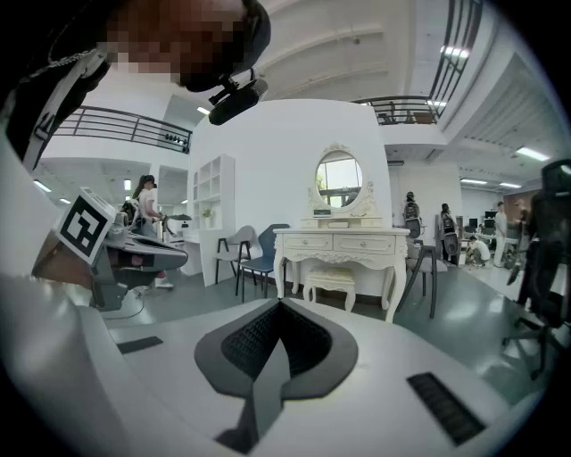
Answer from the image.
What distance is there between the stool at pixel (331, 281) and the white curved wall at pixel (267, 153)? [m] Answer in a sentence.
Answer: A straight line from the stool at pixel (331, 281) to the white curved wall at pixel (267, 153) would be 1.50 m long.
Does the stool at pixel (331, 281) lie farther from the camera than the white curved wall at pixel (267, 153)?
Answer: No.
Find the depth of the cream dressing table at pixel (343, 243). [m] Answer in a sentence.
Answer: The cream dressing table at pixel (343, 243) appears at a camera distance of 0.80 m.
